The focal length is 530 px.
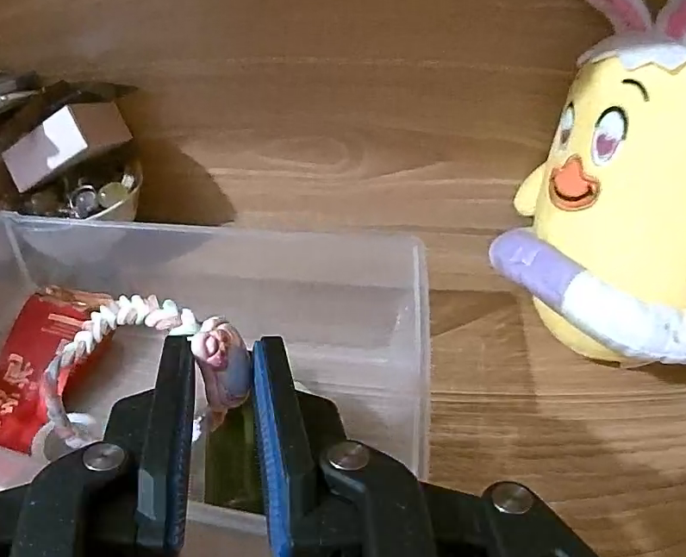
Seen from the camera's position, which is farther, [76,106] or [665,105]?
[76,106]

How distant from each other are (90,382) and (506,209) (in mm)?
313

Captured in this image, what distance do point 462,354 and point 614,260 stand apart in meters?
0.109

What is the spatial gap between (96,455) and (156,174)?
36.6cm

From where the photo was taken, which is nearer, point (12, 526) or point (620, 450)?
point (12, 526)

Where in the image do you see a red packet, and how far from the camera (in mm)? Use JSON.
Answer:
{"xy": [27, 376], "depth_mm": 260}

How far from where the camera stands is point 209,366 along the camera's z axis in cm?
11.6

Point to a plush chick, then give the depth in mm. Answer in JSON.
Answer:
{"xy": [646, 212], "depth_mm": 222}

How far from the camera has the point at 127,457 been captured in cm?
7.4

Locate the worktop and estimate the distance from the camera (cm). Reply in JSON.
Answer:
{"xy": [570, 469], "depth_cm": 24.4}

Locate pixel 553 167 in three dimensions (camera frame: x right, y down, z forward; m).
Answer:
(0.124, -0.059, 0.287)

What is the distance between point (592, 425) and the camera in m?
0.265

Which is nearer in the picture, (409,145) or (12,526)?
(12,526)

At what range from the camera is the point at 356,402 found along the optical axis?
283mm

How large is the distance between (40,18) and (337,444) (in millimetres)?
402

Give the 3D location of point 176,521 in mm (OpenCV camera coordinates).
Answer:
(-21, 35, 67)

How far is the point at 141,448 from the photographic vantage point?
0.079 m

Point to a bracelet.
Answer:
[123,333]

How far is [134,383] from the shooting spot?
0.284 m

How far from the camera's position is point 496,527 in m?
0.066

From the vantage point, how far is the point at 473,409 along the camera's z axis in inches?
10.92
